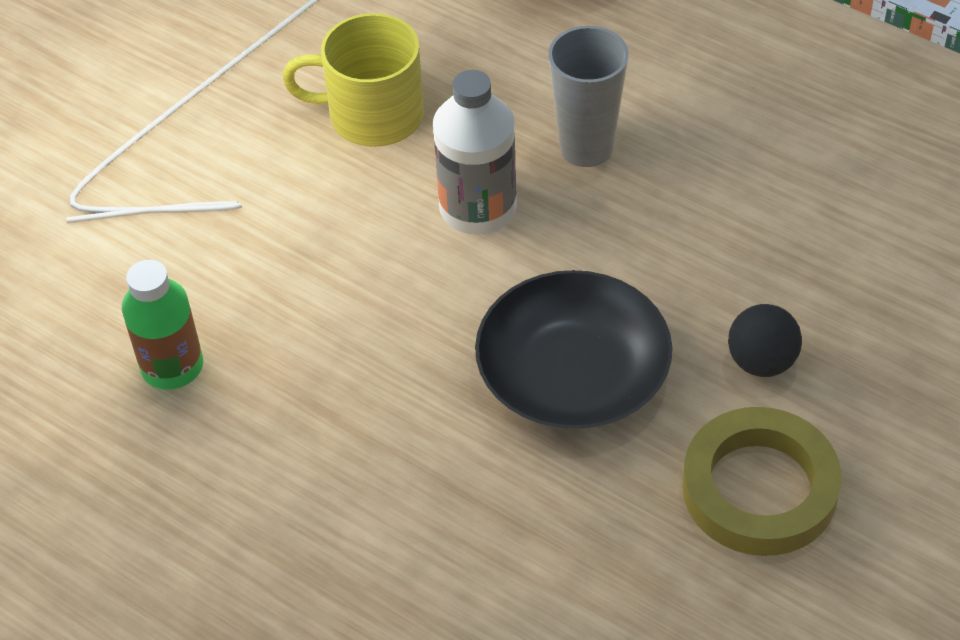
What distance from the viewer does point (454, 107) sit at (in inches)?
56.29

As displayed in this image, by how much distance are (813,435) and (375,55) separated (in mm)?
531

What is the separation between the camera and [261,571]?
1.32 m

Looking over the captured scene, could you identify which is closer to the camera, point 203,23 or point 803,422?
point 803,422

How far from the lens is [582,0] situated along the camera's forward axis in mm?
1682

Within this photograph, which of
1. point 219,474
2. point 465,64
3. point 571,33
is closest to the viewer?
point 219,474

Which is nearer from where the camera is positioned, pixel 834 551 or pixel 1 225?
pixel 834 551

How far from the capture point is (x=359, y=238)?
1515 mm

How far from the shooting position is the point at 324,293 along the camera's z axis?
1.48 m

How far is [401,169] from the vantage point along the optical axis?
5.119 feet

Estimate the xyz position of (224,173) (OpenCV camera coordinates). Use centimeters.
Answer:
(-22.1, -12.7, 156.4)

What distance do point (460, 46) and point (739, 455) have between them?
498 millimetres

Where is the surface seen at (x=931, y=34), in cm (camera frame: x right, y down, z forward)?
(40.7, -25.7, 162.9)

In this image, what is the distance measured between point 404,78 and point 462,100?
12.9 centimetres

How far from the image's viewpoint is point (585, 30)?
1500 mm

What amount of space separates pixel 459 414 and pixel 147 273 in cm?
26.2

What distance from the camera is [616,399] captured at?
1399 millimetres
